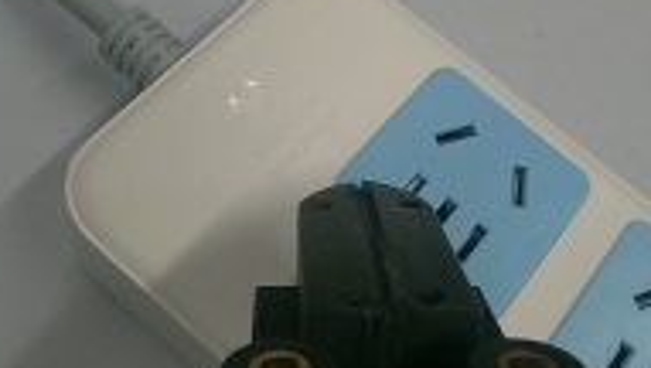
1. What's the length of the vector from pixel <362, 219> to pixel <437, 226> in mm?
approx. 9mm
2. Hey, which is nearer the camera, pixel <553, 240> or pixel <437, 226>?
pixel <437, 226>
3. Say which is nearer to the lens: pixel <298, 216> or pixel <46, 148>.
pixel <298, 216>
